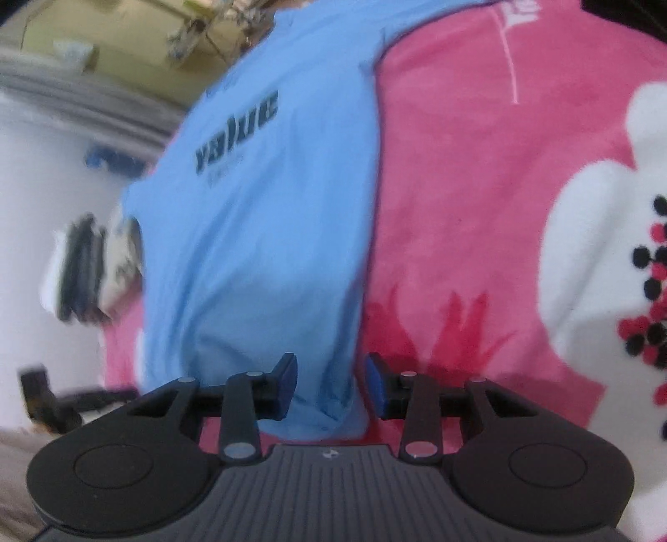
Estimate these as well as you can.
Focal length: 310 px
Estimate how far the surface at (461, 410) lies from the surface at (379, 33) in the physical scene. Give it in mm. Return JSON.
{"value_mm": 281}

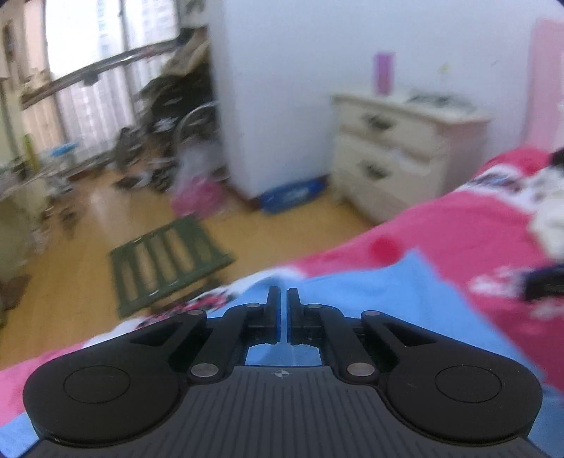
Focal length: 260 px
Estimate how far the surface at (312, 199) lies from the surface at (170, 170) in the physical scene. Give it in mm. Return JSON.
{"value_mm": 876}

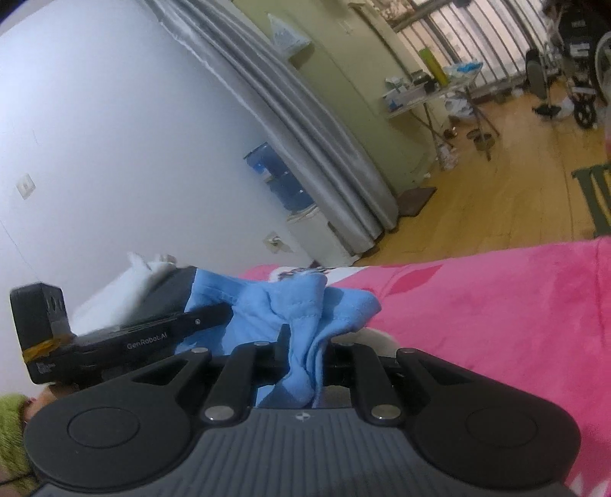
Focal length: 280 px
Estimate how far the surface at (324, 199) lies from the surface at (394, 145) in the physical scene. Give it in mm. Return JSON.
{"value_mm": 586}

